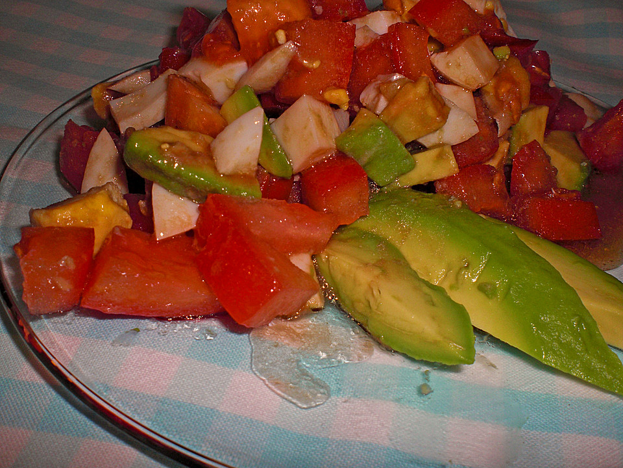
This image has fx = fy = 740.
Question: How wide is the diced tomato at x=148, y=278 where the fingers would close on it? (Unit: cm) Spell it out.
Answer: two centimetres

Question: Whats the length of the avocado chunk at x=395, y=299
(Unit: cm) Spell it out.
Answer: five centimetres

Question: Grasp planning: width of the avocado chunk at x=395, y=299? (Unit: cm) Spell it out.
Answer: two centimetres

